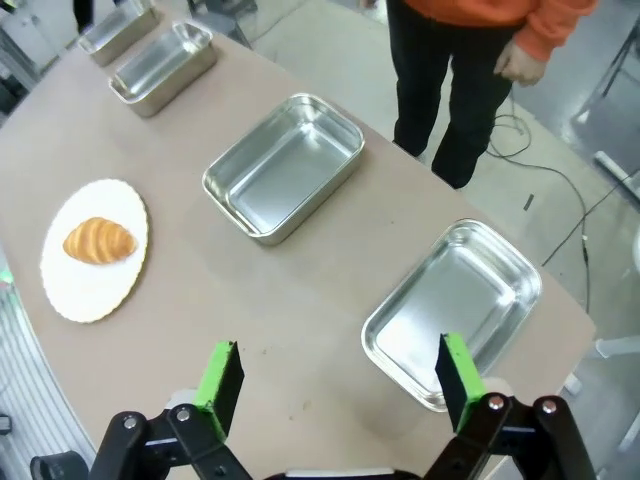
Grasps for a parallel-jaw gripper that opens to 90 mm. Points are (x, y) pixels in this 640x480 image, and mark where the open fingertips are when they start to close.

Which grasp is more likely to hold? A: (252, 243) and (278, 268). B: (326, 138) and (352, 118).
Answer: B

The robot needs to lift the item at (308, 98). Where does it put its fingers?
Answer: [[313, 184], [340, 206]]

